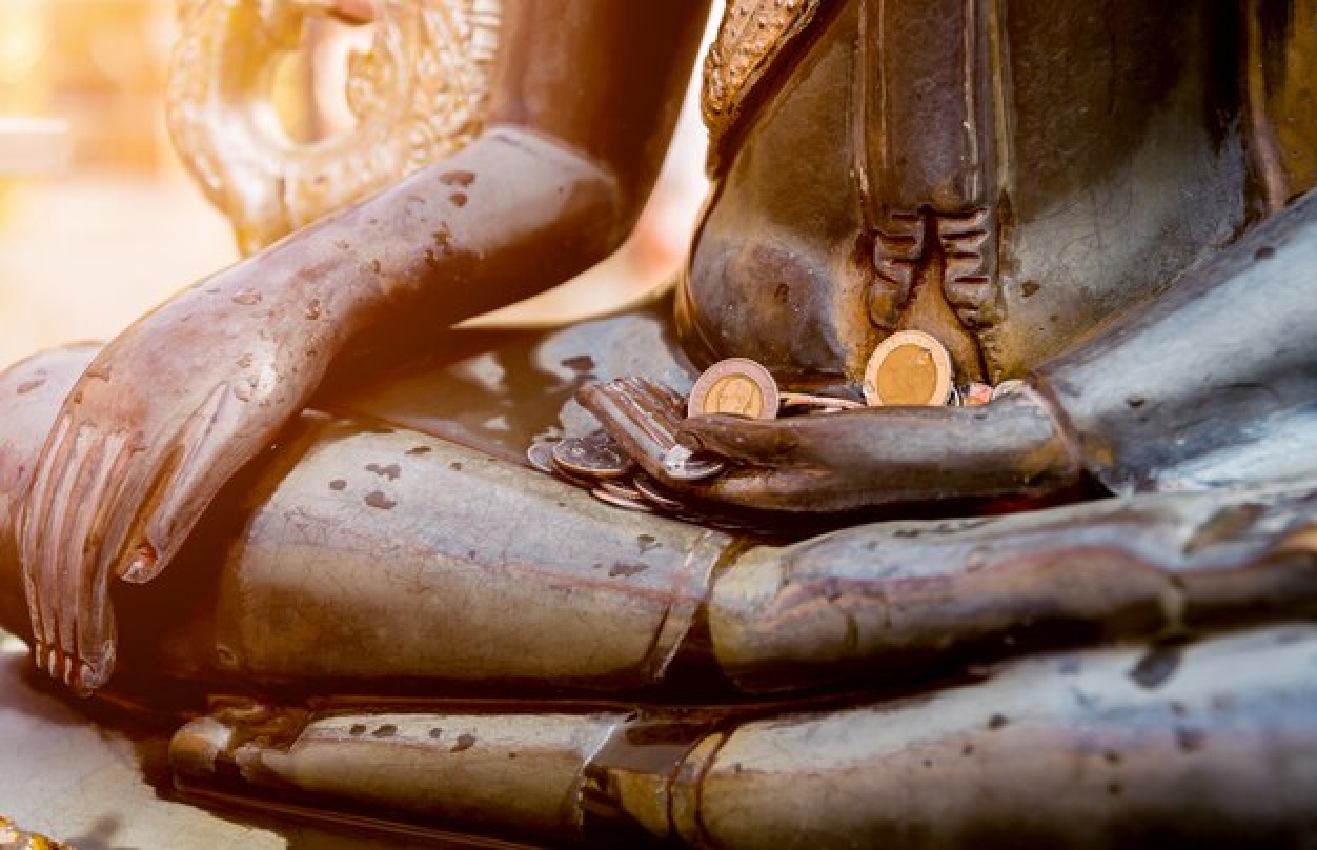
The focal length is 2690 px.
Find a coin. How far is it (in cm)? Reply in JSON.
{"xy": [735, 390], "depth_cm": 81.1}
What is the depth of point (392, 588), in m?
0.783
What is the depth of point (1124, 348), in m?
0.746
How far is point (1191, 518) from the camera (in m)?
0.678
